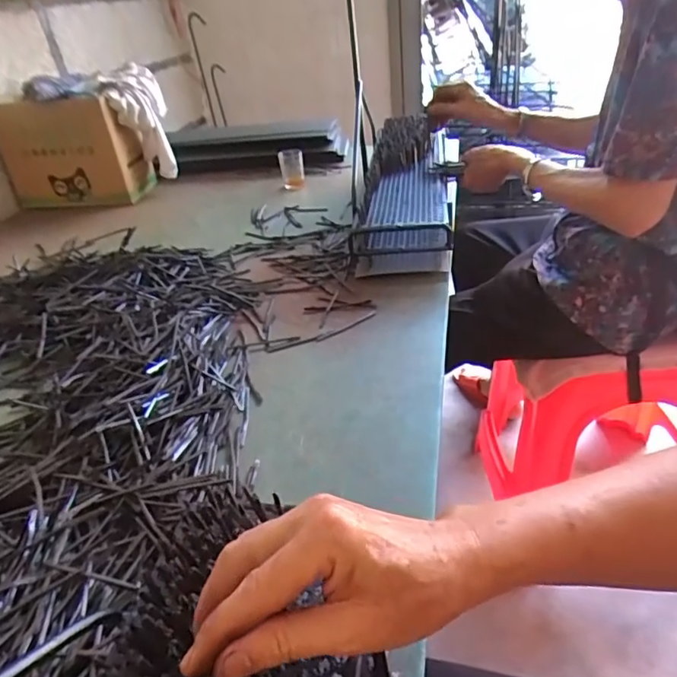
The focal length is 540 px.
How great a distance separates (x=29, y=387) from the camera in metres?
0.702

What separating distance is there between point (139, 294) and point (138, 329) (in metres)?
0.140

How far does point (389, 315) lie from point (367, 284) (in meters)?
0.096

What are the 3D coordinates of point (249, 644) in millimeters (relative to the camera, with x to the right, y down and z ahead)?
(-38, 130, 228)

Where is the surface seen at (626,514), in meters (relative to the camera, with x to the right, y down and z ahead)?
(0.147, 0.090, 0.276)

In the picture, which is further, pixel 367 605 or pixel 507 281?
pixel 507 281

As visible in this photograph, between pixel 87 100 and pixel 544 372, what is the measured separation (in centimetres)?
109.9

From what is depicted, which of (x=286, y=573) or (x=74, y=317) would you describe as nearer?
(x=286, y=573)

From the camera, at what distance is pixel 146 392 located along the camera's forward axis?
23.63 inches

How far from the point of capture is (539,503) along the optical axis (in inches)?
11.07

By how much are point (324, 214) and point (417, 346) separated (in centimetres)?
51.1

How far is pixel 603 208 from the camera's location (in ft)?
2.315

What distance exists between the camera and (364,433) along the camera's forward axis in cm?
55.4

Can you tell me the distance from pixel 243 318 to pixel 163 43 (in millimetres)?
1746

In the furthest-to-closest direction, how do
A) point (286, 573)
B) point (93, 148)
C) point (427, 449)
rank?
point (93, 148)
point (427, 449)
point (286, 573)

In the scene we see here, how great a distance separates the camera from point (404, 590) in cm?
23.4

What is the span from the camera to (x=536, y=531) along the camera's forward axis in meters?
0.263

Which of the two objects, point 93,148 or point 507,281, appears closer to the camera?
point 507,281

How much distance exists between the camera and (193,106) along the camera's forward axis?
2.374m

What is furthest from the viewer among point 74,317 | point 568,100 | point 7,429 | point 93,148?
point 568,100

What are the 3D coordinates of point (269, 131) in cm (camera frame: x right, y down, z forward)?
(-17.8, -53.5, 139.1)

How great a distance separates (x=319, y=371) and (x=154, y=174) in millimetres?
1005

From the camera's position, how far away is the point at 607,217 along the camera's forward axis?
2.346 ft
